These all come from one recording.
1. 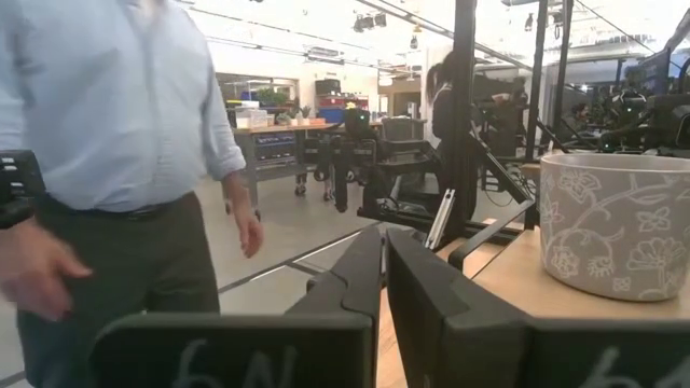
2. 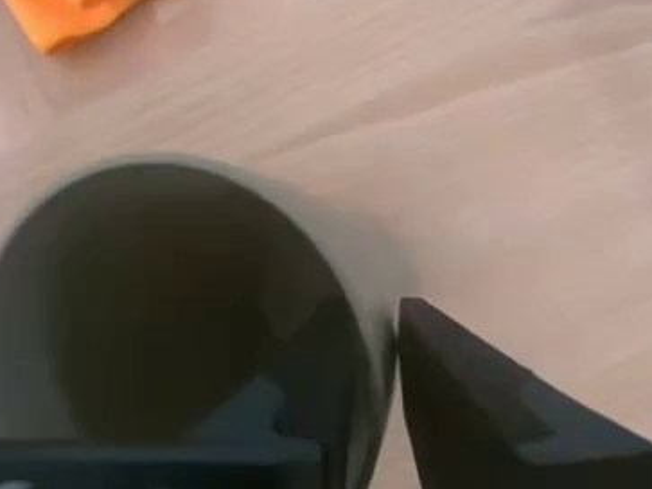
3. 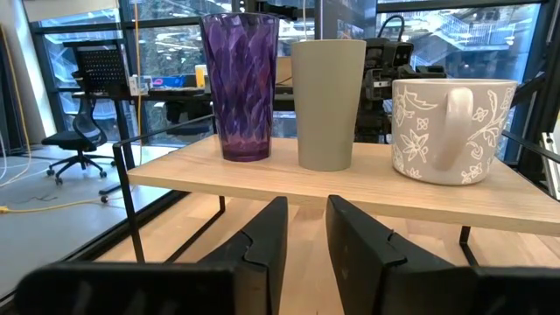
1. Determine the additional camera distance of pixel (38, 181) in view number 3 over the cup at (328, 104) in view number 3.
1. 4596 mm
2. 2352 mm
2
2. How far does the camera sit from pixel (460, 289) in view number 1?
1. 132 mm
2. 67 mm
2
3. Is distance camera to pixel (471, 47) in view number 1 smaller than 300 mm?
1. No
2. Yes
1
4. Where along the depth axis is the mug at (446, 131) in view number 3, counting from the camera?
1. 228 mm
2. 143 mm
1
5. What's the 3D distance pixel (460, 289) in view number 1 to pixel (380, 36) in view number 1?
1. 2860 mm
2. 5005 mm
2
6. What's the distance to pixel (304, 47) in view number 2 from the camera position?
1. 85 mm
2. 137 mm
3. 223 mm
3
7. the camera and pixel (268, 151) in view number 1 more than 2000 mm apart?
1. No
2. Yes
2
